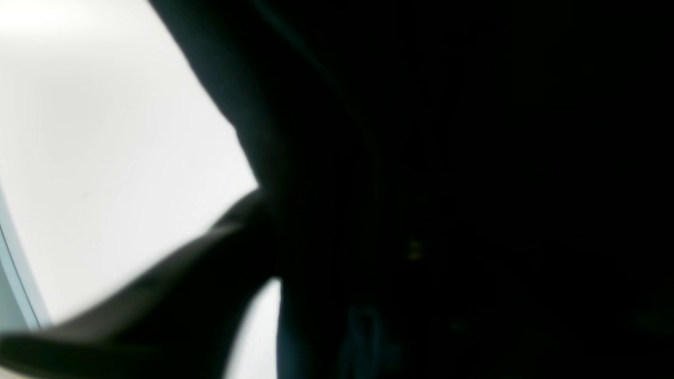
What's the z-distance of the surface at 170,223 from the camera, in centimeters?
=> 20.3 centimeters.
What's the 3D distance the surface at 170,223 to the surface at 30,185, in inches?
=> 7.8 inches.
